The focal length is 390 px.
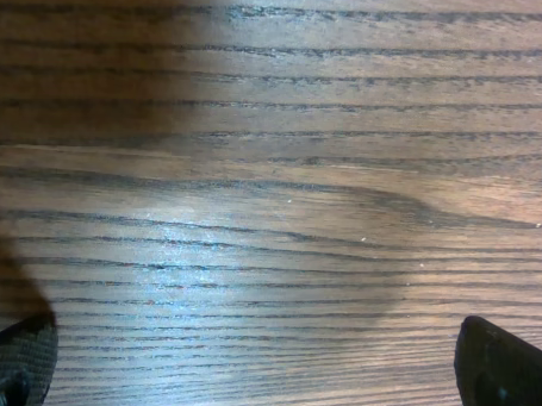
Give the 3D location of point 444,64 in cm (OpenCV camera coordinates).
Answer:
(3.9, -3.1, 8.8)

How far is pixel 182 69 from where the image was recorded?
0.243 ft

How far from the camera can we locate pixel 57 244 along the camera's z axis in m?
0.08

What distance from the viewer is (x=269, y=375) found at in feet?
0.40

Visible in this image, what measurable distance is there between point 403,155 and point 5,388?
10.0 cm

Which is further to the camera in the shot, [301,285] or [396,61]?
[301,285]

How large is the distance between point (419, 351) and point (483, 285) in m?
0.03

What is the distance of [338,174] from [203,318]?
5.3cm

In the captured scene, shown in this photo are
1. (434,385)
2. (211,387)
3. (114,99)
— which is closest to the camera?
(114,99)

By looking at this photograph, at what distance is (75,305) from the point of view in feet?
0.30

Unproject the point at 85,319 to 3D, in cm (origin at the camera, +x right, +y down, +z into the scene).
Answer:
(-4.7, 3.0, 9.6)

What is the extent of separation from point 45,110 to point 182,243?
1.61 inches

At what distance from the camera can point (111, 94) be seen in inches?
2.87

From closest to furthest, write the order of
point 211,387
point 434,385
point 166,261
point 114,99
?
point 114,99 → point 166,261 → point 211,387 → point 434,385

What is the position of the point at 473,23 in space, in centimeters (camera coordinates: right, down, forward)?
(4.4, -3.9, 8.5)

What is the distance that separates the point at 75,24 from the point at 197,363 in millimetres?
93

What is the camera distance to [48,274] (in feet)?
0.29

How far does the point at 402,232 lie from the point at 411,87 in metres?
0.04

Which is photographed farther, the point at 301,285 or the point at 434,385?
the point at 434,385

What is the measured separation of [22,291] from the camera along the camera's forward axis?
3.44 inches

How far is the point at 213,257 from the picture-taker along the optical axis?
0.10 m

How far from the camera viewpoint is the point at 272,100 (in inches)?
3.22

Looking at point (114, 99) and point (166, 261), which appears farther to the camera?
point (166, 261)
